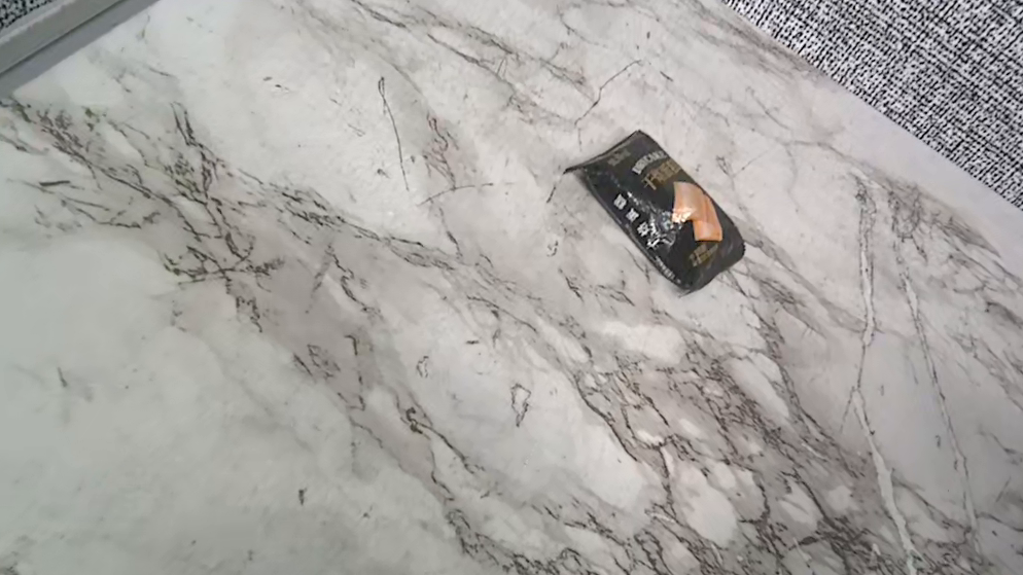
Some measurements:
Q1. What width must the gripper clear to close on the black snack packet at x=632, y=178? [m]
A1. ~0.037 m.

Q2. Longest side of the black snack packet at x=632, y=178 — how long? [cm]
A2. ~7.1 cm.

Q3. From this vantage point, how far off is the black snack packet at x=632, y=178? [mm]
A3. ~304 mm.

